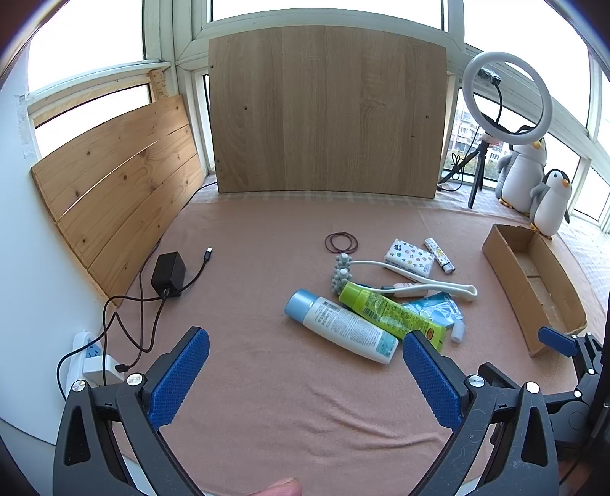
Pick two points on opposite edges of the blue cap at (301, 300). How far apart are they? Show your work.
Actual size ~ 3.9 cm
Endpoints: (291, 317), (308, 291)
Size in pixels = sqrt((308 - 291)**2 + (317 - 291)**2) = 31 px
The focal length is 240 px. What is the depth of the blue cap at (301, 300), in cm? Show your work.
Distance from the camera = focal length * actual size / size in pixels = 240 * 3.9 / 31 = 30.2 cm
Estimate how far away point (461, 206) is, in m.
0.508
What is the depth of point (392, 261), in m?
0.343
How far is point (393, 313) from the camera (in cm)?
27.9
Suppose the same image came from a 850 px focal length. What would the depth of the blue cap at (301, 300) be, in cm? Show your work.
Distance from the camera = focal length * actual size / size in pixels = 850 * 3.9 / 31 = 106.9 cm
